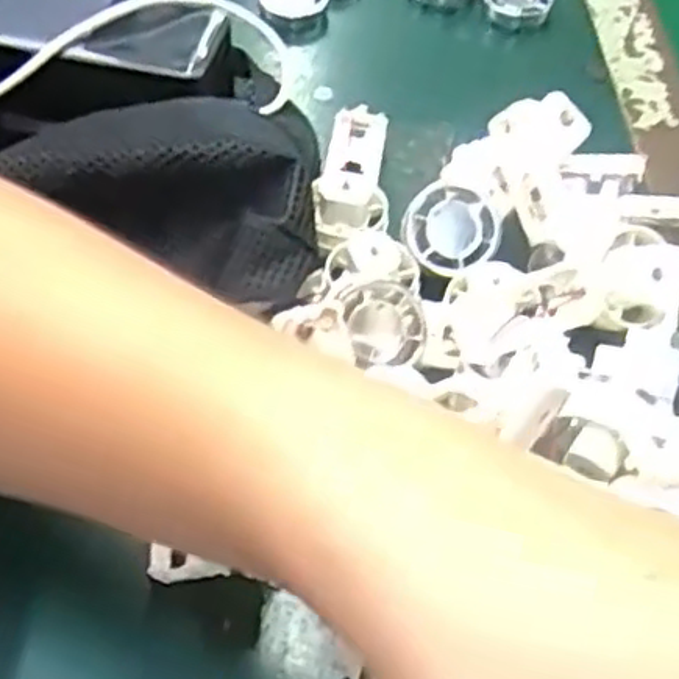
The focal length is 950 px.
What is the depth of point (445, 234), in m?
0.396
